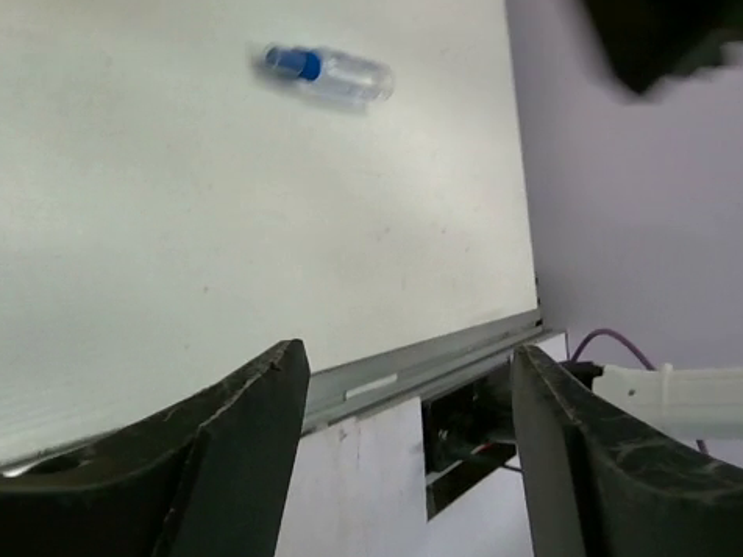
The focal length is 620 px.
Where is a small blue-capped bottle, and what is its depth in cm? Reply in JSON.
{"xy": [325, 72], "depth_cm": 46.5}
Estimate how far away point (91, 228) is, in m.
0.322
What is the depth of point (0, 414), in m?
0.280
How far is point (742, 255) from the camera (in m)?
0.776
